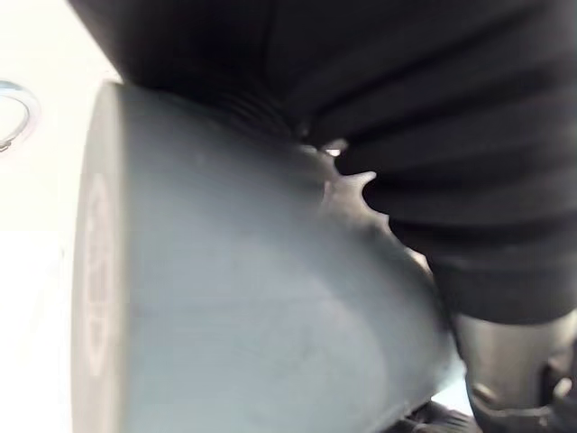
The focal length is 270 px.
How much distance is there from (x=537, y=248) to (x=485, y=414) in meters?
0.063

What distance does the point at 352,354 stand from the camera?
7.4cm

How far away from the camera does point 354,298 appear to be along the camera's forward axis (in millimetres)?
71

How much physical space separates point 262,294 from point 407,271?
0.044m

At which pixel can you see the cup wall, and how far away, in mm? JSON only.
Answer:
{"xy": [225, 308], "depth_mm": 58}

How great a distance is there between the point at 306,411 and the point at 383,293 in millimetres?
36

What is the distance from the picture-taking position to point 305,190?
69 millimetres

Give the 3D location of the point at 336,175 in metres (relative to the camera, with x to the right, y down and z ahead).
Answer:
(0.011, -0.014, 0.077)

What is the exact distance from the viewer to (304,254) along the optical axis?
0.210 ft

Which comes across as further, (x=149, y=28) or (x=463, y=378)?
(x=463, y=378)

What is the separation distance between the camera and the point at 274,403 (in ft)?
0.217

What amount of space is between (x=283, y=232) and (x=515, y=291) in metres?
0.054

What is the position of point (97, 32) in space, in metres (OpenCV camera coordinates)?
(-0.038, -0.036, 0.051)

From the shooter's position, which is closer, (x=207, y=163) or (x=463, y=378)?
(x=207, y=163)

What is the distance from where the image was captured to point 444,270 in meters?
0.068

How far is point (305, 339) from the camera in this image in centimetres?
6.9

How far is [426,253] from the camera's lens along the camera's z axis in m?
0.068
